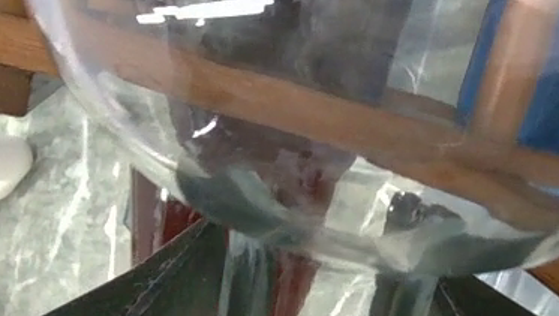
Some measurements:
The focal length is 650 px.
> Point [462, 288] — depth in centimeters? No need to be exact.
10 centimeters
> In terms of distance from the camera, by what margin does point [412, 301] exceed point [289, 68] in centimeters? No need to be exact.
3 centimeters
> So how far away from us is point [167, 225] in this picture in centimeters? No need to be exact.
17 centimeters
